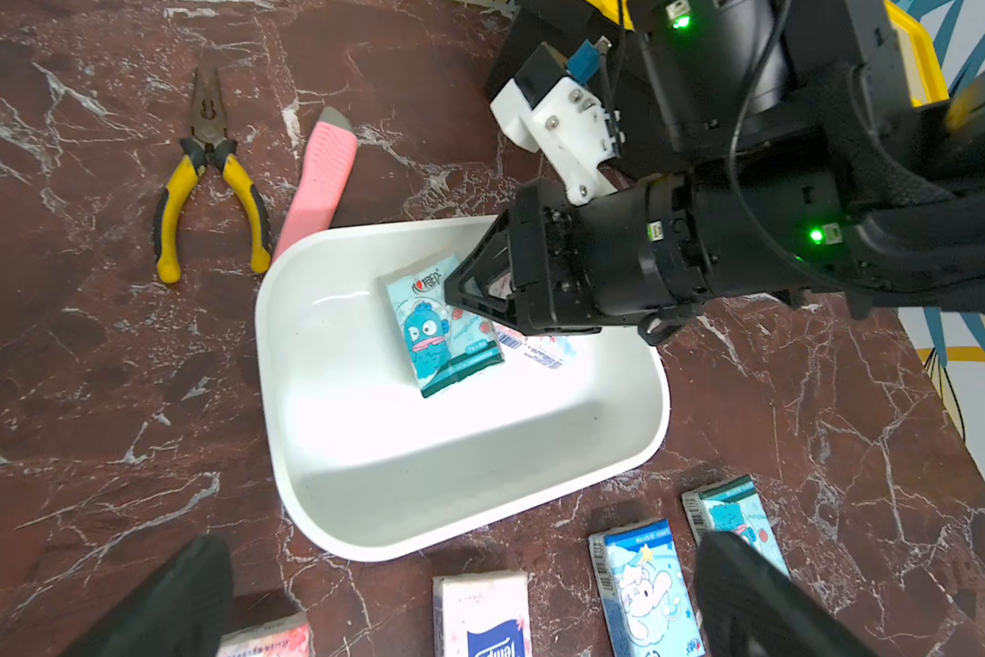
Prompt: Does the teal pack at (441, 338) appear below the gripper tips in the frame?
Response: No

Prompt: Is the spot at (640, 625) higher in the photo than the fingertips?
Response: No

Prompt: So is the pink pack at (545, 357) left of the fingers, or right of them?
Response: Right

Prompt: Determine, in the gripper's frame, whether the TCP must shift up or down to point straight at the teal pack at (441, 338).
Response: Down

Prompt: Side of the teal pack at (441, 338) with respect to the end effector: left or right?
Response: Left

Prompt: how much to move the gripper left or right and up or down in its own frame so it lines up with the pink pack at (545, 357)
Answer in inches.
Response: 2.3 in to the right; 4.9 in down

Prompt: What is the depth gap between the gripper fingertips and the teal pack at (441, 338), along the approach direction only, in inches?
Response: Roughly 7.9 in

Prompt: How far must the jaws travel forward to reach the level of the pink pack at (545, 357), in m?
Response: Roughly 0.230 m

